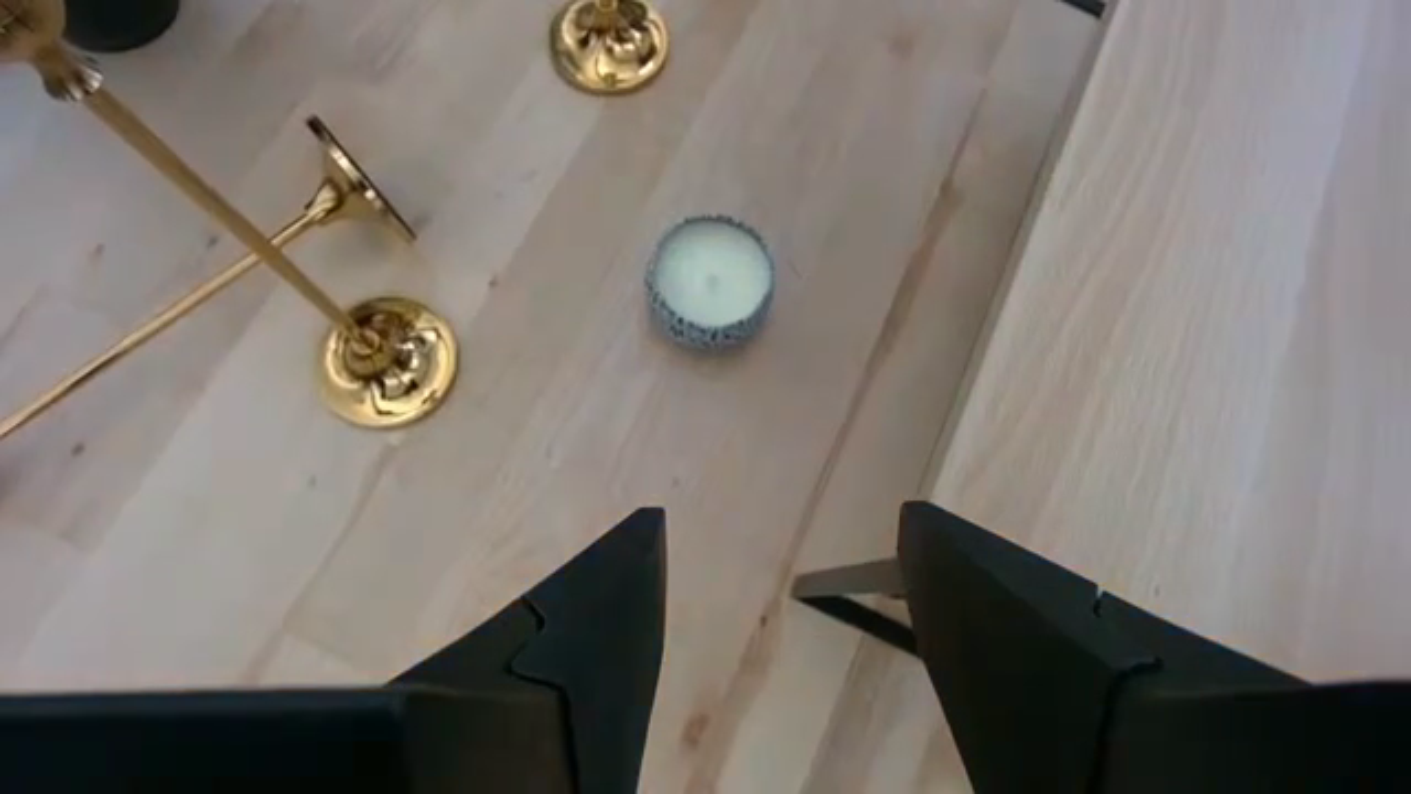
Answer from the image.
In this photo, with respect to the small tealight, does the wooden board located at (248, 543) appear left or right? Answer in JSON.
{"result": "left"}
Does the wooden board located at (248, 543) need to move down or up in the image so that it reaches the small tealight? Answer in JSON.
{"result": "up"}
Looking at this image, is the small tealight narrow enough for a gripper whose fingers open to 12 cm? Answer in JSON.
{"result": true}
